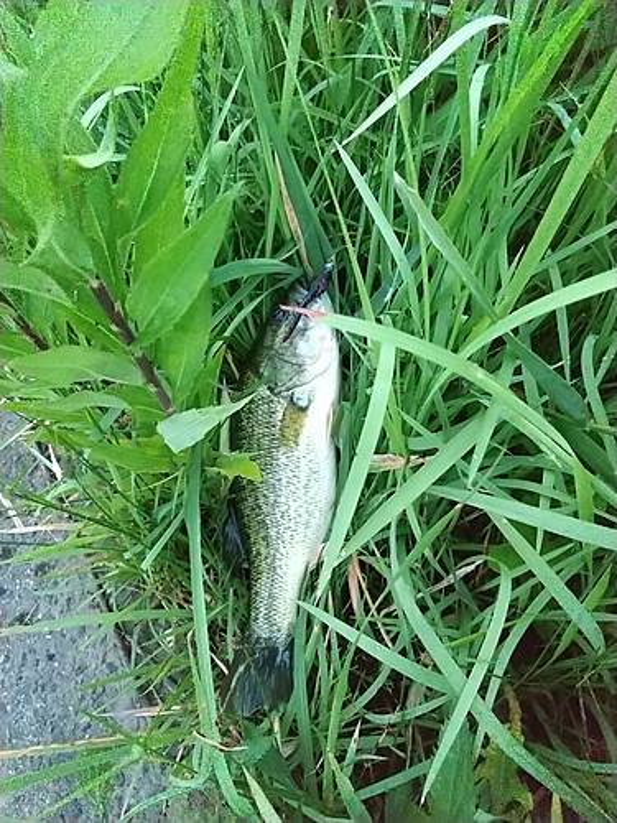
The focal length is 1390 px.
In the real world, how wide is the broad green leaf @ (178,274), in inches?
about 1.4 inches
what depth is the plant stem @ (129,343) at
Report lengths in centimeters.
about 91.6 centimeters
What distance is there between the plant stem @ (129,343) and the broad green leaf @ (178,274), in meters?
about 0.068 meters
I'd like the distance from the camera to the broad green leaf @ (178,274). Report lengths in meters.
about 0.876 meters
